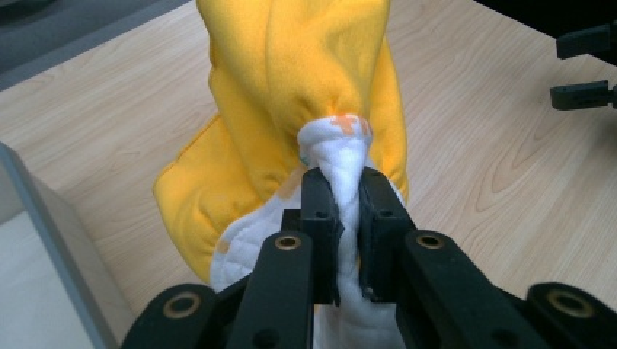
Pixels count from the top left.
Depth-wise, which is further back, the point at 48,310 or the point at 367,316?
the point at 48,310

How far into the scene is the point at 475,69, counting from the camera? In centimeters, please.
~37.9cm

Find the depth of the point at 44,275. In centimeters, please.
~25.8cm

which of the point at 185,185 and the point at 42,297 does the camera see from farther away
the point at 42,297

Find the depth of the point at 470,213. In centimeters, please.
~28.5cm

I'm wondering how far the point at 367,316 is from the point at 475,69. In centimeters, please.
~38.7cm

